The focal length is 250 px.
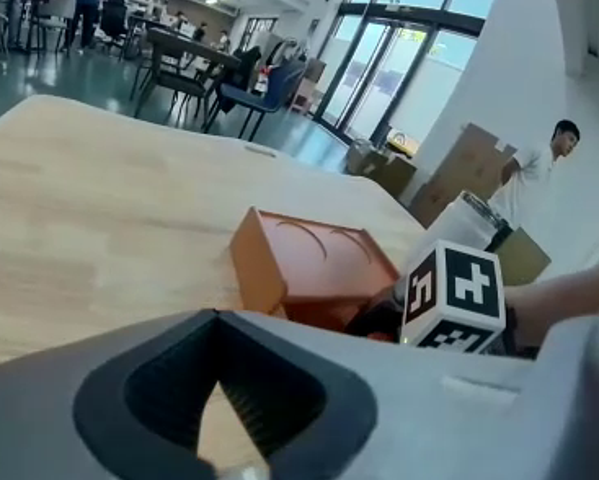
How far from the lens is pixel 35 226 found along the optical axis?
7.10 inches

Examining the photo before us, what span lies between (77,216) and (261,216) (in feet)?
0.824

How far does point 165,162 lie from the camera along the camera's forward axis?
1.376ft

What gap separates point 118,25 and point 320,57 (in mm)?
4136

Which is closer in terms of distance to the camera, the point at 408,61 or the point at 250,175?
the point at 250,175

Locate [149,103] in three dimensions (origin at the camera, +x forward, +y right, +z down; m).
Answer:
(1.625, -1.238, -1.168)

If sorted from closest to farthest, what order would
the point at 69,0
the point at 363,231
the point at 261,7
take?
1. the point at 363,231
2. the point at 69,0
3. the point at 261,7

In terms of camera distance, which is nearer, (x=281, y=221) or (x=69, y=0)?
(x=281, y=221)

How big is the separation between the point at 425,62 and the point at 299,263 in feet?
14.064

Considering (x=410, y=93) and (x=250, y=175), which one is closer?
(x=250, y=175)

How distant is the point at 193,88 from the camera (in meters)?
1.342

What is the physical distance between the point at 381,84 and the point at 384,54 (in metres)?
0.538

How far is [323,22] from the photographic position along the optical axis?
409.3cm

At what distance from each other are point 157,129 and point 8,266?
1.592 feet

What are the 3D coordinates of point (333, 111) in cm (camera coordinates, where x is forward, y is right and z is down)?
(453.0, 78.0, -241.7)

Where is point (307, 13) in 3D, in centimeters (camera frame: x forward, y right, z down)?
(437.7, 59.5, -503.0)

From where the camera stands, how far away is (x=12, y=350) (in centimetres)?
11.3

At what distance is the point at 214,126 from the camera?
6.396ft

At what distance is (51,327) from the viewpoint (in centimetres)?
14.9

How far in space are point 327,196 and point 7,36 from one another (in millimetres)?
3633

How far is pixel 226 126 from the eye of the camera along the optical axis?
6.866ft

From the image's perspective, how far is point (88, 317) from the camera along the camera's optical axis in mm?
180

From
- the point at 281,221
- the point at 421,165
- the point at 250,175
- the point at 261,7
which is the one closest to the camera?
the point at 281,221
